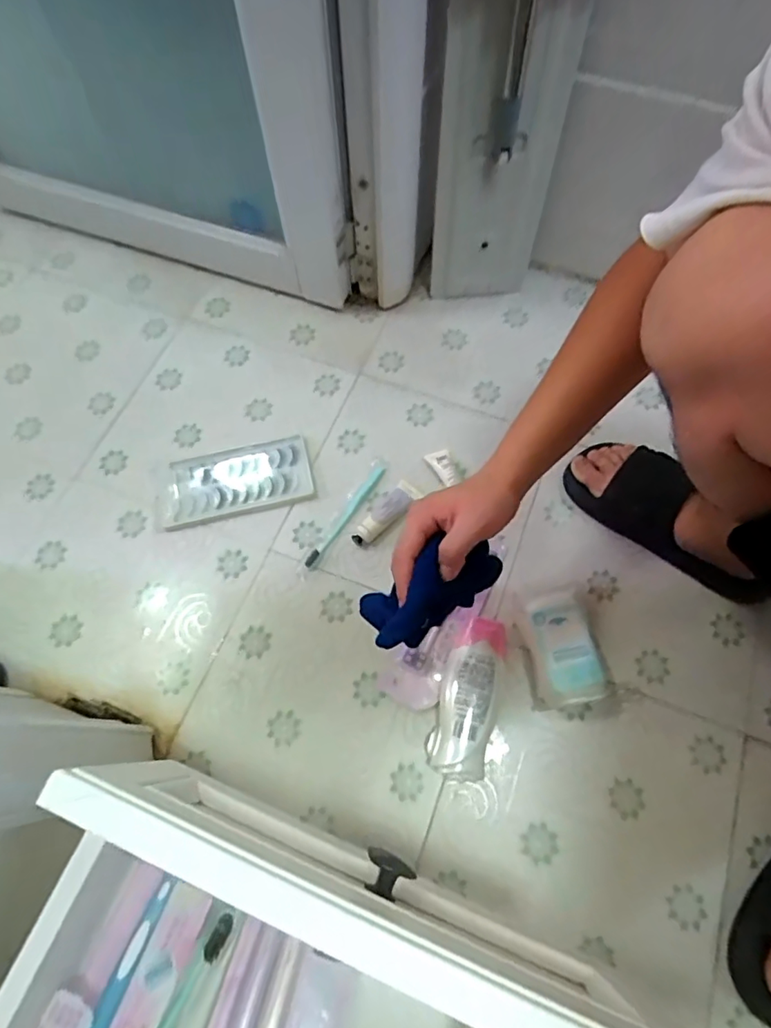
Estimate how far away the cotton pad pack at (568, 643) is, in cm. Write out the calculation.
Edges: (547, 594), (576, 707)
True span across the view ≈ 13.4 cm
Span in pixels = √((576 - 547)² + (707 - 594)²) = 117 px
Focal length ≈ 530 px
Distance from the camera = focal length · true span / span in pixels = 530 · 13.4 / 117 = 60.7 cm
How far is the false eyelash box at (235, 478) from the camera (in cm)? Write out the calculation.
Edges: (156, 503), (311, 468)
True span across the view ≈ 21.5 cm
Span in pixels = √((311 - 156)² + (503 - 468)²) = 159 px
Distance from the camera = focal length · true span / span in pixels = 530 · 21.5 / 159 = 71.7 cm
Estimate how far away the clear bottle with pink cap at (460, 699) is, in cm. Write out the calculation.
Edges: (483, 617), (451, 779)
True span across the view ≈ 18.8 cm
Span in pixels = √((483 - 451)² + (779 - 617)²) = 165 px
Distance from the camera = focal length · true span / span in pixels = 530 · 18.8 / 165 = 60.4 cm
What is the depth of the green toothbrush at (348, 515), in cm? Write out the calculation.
Edges: (383, 465), (305, 567)
True span across the view ≈ 17.0 cm
Span in pixels = √((383 - 305)² + (567 - 465)²) = 128 px
Distance from the camera = focal length · true span / span in pixels = 530 · 17.0 / 128 = 70.4 cm
